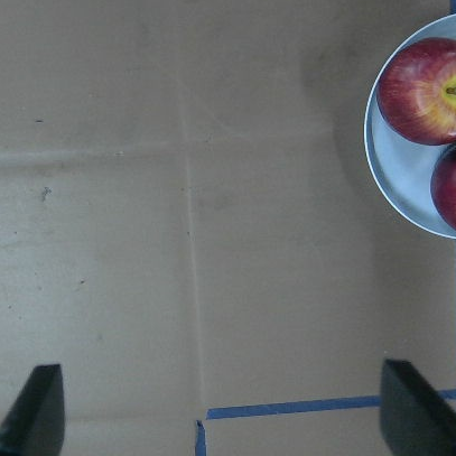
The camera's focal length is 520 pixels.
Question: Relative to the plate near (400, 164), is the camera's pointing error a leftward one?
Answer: yes

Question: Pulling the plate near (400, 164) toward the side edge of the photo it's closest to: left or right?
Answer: right

